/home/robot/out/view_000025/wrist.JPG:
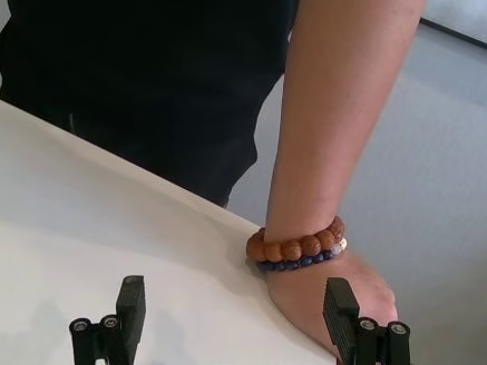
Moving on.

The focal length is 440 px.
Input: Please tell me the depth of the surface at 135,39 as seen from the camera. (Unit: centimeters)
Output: The camera is 40 cm from the surface at 135,39.
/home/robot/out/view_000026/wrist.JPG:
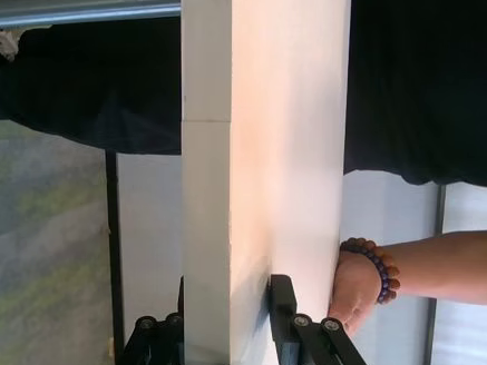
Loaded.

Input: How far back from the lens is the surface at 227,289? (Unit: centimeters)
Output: That's 12 cm.
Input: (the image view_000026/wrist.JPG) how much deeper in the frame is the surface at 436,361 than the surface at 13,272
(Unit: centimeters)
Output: About 17 cm further away.
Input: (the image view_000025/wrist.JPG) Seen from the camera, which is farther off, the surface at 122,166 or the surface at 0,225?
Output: The surface at 122,166, by depth.
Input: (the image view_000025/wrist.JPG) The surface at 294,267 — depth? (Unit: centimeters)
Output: Roughly 31 cm from the viewpoint.
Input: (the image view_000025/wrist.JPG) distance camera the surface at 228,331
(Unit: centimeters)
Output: Somewhere near 28 cm.
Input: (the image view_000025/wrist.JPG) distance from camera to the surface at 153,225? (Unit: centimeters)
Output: Close to 35 cm.
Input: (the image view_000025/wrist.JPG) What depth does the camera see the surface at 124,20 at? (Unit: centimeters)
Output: 39 cm or so.
